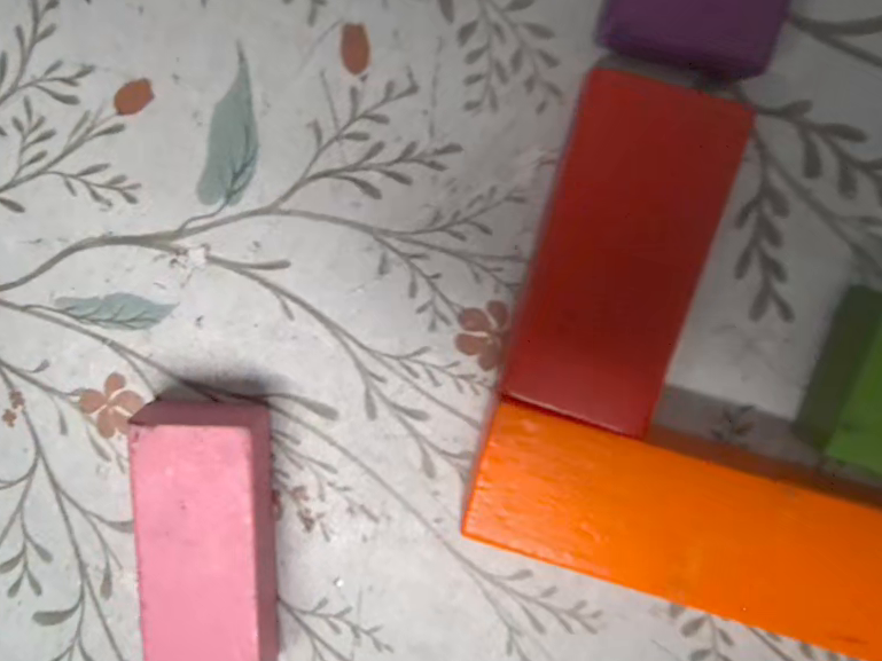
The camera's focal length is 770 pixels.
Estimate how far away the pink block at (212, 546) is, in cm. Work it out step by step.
Actual span ≈ 3.1 cm
Edges: (136, 551), (276, 543)
Apparent span = √((276 - 136)² + (551 - 543)²) = 140 px
Distance = focal length × actual span / apparent span = 770 × 3.1 / 140 = 17.1 cm
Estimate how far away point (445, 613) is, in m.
0.178
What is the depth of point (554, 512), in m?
0.155
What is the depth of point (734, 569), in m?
0.151
